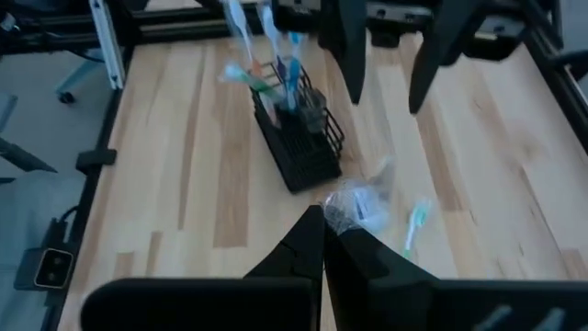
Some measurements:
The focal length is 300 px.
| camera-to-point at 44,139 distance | 1439 mm |
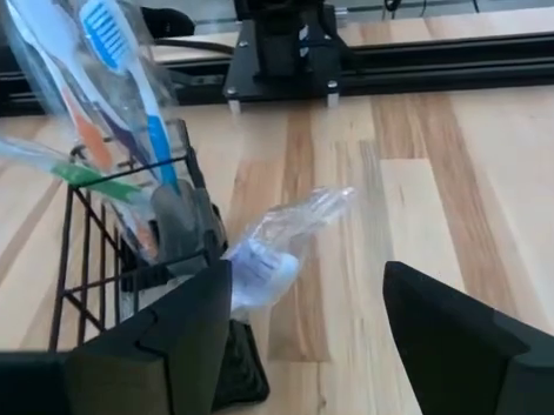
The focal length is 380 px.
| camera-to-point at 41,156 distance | 189 mm |
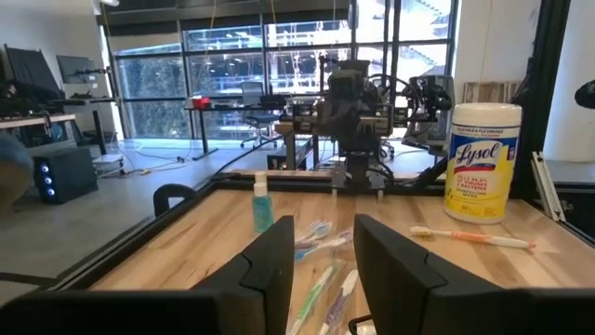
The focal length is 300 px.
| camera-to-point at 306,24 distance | 4468 mm |
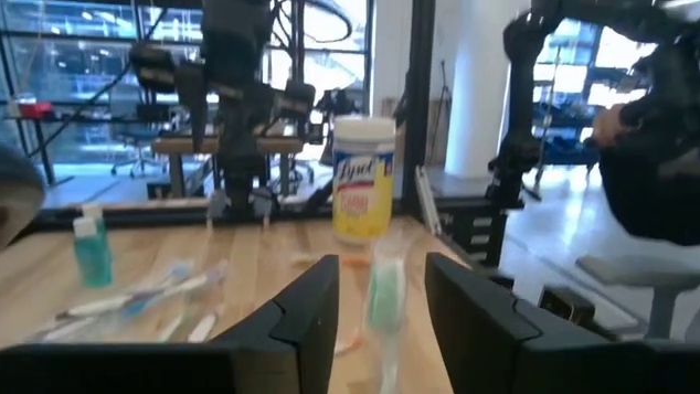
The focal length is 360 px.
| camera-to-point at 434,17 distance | 677 mm |
